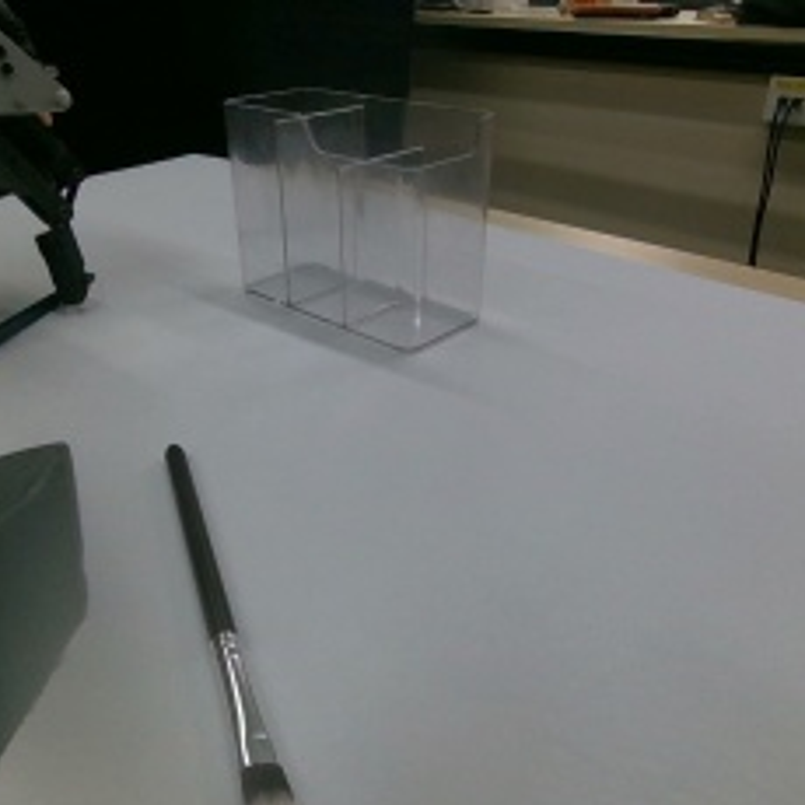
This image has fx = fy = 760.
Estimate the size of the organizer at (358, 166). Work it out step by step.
Real size ≈ 12.2 cm
Edge pixels: (345, 327), (360, 96)
Size in the image = √((360 - 345)² + (327 - 96)²) = 231 px
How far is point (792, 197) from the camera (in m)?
1.393
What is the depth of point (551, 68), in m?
1.583
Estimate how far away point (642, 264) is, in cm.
45.5
